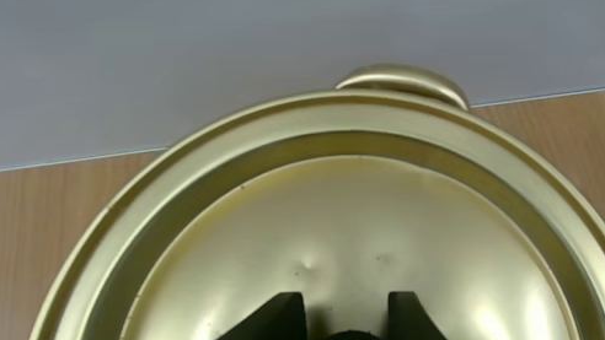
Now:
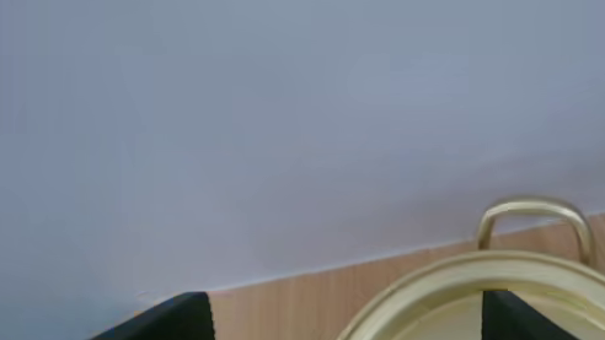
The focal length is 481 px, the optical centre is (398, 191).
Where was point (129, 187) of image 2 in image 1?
out of view
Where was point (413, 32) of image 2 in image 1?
out of view
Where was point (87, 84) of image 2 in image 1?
out of view
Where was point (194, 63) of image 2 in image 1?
out of view
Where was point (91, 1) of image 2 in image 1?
out of view
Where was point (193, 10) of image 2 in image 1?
out of view
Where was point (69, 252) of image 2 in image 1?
out of view
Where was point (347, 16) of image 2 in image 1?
out of view
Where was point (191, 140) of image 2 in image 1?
out of view
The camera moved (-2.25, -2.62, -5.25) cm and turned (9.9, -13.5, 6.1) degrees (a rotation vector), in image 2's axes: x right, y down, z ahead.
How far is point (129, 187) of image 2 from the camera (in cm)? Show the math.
Same point in image 1: out of view, so can't triangulate
Estimated depth ~ 21.6 cm
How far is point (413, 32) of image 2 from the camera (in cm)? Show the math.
Same point in image 1: out of view, so can't triangulate
Estimated depth ~ 15.9 cm
